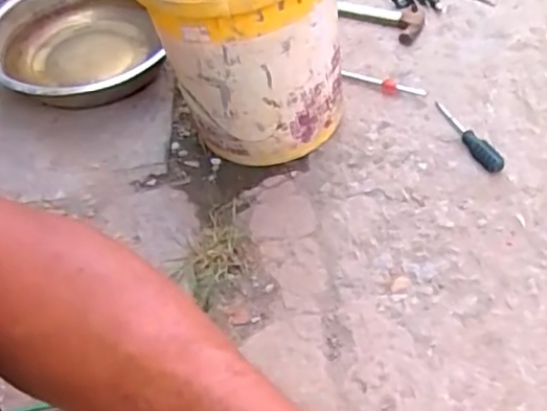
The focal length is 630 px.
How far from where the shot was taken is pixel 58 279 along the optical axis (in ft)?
0.954

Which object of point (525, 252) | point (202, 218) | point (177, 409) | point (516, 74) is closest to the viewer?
point (177, 409)

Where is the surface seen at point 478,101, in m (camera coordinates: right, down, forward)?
(0.374, -0.189, 1.129)

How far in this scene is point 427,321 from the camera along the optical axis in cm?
85.6

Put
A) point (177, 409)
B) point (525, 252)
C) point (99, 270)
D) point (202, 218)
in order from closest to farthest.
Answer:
point (177, 409) < point (99, 270) < point (525, 252) < point (202, 218)

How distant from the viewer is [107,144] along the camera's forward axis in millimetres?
1158

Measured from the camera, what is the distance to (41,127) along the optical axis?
1.223 metres

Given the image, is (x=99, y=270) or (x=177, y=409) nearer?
(x=177, y=409)

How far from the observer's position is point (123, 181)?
1102 millimetres

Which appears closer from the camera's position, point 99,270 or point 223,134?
point 99,270

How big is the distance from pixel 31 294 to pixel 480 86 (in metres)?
1.038

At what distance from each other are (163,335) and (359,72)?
1017mm

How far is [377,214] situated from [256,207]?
190 mm

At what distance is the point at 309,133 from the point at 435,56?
1.201 feet

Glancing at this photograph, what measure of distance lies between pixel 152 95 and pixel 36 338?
3.240ft

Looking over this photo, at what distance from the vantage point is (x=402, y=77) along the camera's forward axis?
119.0cm

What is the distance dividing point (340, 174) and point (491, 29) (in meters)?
0.497

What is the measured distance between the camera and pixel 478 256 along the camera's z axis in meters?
0.917

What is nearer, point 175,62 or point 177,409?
point 177,409

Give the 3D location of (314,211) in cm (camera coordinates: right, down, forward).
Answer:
(6.6, 1.0, 100.2)

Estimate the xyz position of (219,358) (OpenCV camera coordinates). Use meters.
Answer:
(-0.022, 0.061, 0.256)

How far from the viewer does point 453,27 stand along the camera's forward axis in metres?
1.294

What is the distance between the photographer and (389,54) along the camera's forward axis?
124.1cm
